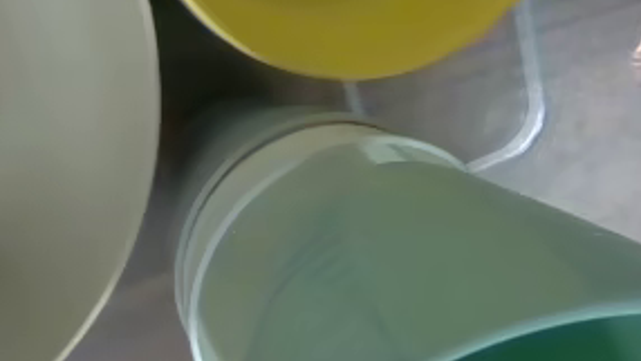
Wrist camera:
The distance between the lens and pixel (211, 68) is 9.9 inches.
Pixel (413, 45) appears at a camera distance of 8.3 inches.
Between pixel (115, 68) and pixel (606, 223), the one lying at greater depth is pixel (606, 223).
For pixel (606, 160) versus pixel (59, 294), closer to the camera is pixel (59, 294).
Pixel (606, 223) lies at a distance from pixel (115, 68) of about 9.3 inches.
